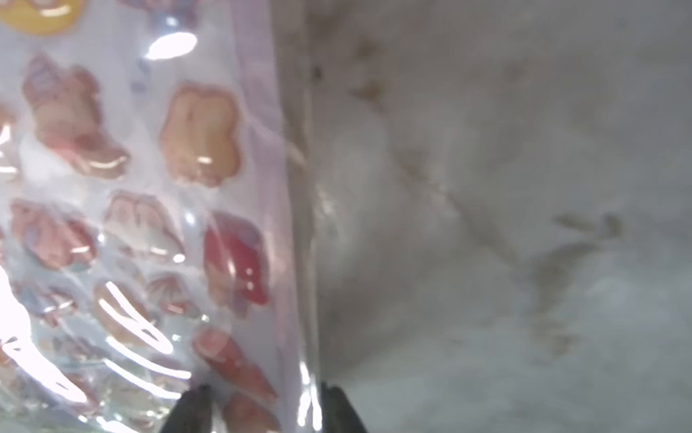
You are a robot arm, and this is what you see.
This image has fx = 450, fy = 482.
Point (20, 154) is how far from the camera? Measure in millimeters.
Answer: roughly 67 mm
Give the depth of point (553, 149) relative to the camera. Measure in millimeters.
Answer: roughly 68 mm
From the camera, how far is point (466, 429)? Measure in millimeters.
Answer: roughly 118 mm
How much further from the camera does point (443, 357) appear to be than point (378, 212)? Measure in millimeters.
Answer: roughly 24 mm
